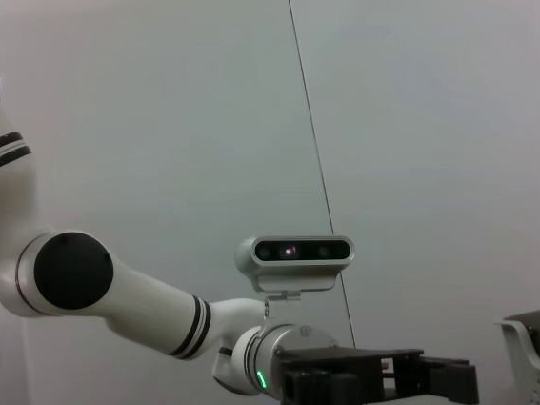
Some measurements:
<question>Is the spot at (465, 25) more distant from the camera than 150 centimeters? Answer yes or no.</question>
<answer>No.</answer>
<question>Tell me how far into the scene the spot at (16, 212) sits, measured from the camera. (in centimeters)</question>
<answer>48.3 centimeters.</answer>
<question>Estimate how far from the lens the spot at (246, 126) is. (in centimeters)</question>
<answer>78.4 centimeters.</answer>
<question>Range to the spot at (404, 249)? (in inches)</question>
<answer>31.0 inches.</answer>
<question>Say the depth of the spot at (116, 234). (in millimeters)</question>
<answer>754 millimeters.</answer>
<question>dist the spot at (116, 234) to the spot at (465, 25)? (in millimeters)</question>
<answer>568 millimeters.</answer>
